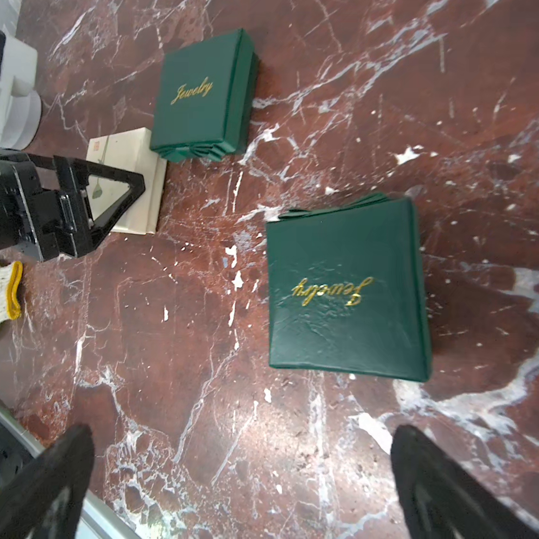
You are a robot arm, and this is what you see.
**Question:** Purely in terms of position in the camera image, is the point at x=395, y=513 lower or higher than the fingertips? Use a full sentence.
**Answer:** The point at x=395, y=513 is lower in the camera image.

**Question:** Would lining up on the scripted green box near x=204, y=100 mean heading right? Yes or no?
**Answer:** No.

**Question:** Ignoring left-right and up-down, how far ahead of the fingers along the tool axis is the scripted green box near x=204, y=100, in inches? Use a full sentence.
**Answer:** To be level with the scripted green box near x=204, y=100, the gripper must still advance 8.6 in.

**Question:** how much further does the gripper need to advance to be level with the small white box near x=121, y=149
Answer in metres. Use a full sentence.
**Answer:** The small white box near x=121, y=149 lies ahead of the gripper tips, along the gripper axis, by 0.251 m.

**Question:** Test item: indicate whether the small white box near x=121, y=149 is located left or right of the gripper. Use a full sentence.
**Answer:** In the photo, the small white box near x=121, y=149 is found to the left of the gripper.

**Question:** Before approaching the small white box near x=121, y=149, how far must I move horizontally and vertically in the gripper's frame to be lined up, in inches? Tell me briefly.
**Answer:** Shift 4.5 in left and 1.3 in up.

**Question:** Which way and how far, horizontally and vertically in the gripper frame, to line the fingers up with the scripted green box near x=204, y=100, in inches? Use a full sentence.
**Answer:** It's 1.2 in left and 2.9 in up in the gripper's frame.

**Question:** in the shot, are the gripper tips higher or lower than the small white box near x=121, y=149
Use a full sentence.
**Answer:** In the shot, the gripper tips appear lower than the small white box near x=121, y=149.

